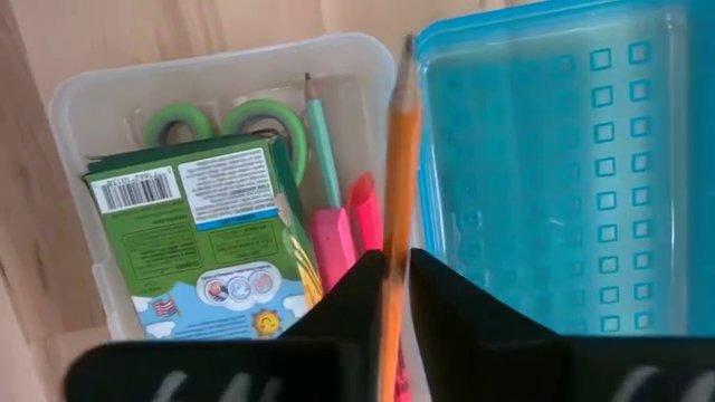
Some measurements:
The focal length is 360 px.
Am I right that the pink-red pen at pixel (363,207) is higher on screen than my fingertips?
Yes.

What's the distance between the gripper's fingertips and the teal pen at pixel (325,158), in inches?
3.0 inches.

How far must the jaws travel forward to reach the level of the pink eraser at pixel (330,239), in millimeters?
57 millimeters.

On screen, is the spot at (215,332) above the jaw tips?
No.

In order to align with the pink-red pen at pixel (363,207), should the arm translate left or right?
Left.

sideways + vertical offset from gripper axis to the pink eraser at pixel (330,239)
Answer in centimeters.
Left 2.6 centimeters; down 2.1 centimeters.

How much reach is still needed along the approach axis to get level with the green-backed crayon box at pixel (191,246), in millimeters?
29 millimeters.

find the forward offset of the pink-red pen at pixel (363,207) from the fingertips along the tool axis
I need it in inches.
2.5 inches.

